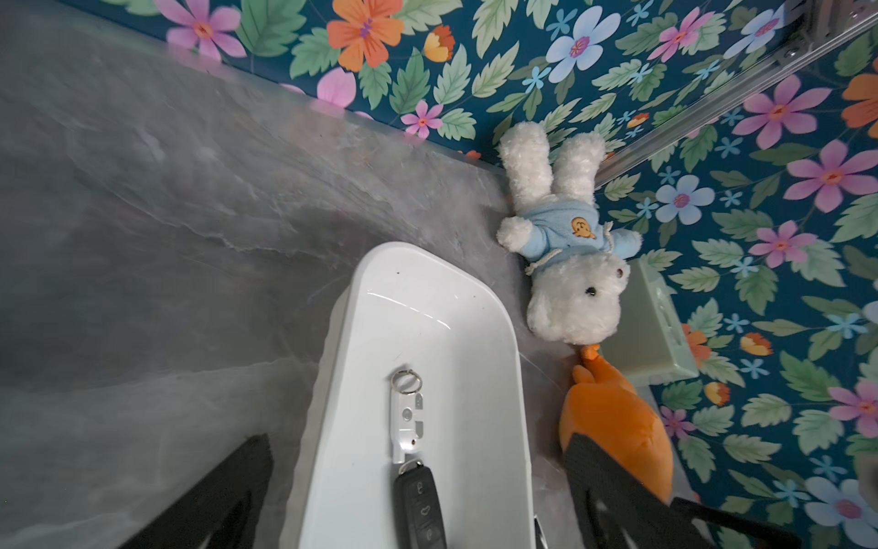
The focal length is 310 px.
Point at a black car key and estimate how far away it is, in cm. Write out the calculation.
Pixel: (419, 524)
Endpoints: (394, 509), (439, 503)
Apparent size = √((439 − 394)² + (509 − 503)²) = 45 px
True size ≈ 3.1 cm
Distance = focal length × true size / apparent size = 310 × 3.1 / 45 = 21.4 cm
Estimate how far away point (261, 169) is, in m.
0.247
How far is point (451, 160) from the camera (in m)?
0.445
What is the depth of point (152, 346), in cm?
16.8
